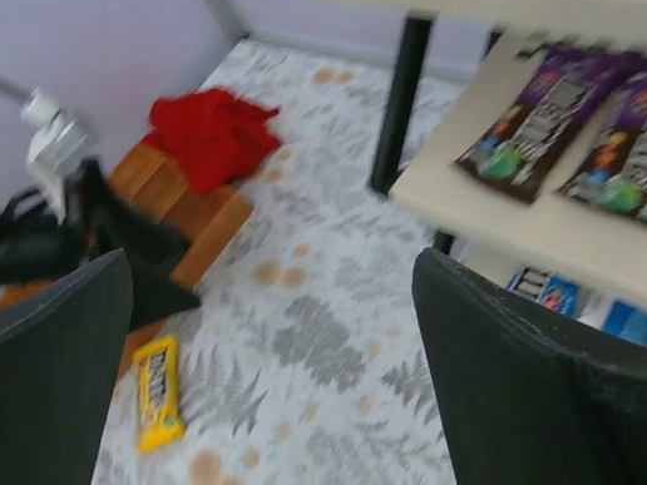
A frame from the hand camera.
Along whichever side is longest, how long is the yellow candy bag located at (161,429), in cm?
13 cm, roughly.
